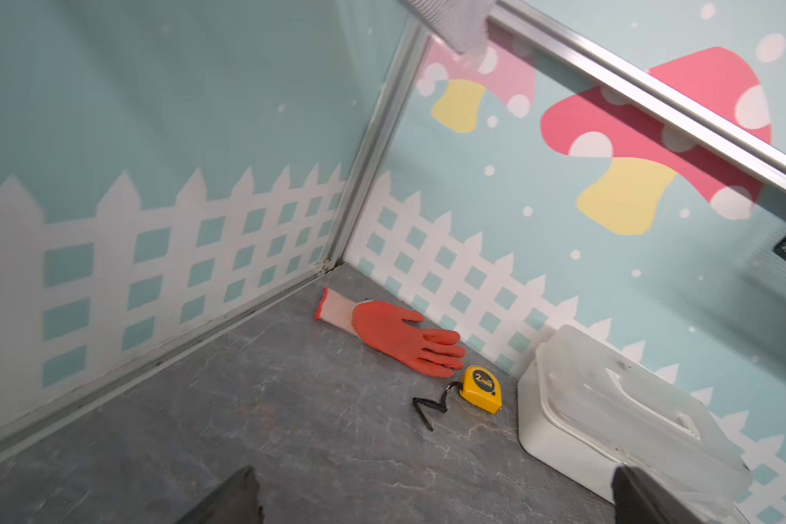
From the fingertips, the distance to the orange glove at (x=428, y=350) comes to 16.9 inches.
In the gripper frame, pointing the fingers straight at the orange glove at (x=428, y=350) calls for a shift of 0.2 inches to the left and 8.8 inches down.
